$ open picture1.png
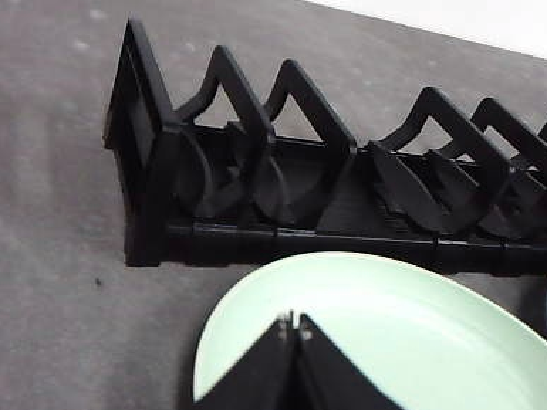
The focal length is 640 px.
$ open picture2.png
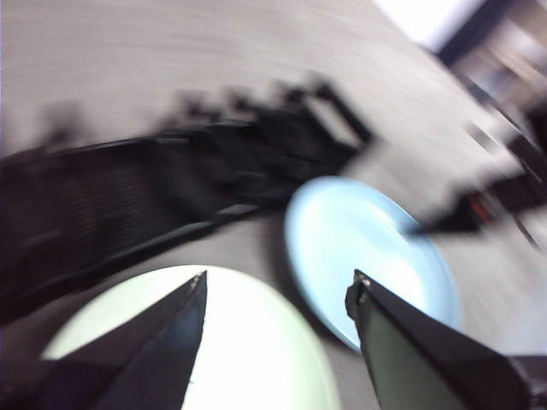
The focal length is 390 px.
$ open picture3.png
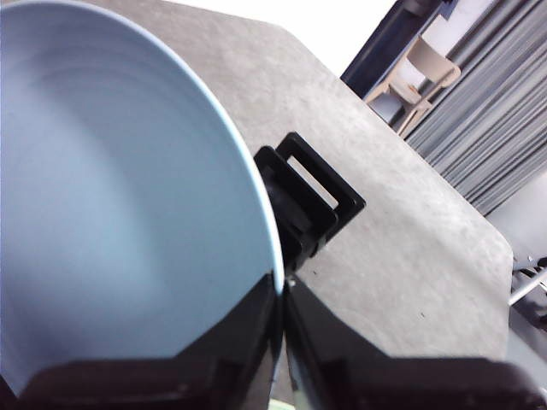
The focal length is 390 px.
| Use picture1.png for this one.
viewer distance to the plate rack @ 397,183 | 16.9 inches. |
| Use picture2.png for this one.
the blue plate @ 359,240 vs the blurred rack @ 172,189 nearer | The blurred rack. |
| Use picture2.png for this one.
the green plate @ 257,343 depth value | 12.4 inches. |
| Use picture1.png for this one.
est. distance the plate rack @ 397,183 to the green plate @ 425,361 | 5.6 inches. |
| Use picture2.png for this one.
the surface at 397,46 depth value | 34.4 inches. |
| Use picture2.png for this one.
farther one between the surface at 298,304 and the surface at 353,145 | The surface at 353,145. |
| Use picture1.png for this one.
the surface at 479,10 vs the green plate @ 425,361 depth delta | 22.0 inches. |
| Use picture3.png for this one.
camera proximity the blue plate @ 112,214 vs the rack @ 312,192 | The blue plate. |
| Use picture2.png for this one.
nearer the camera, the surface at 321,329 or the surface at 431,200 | The surface at 321,329. |
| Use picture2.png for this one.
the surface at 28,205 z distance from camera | 10.8 inches. |
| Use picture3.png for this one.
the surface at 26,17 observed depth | 5.8 inches. |
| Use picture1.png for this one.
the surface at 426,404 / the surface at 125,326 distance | 5.6 inches. |
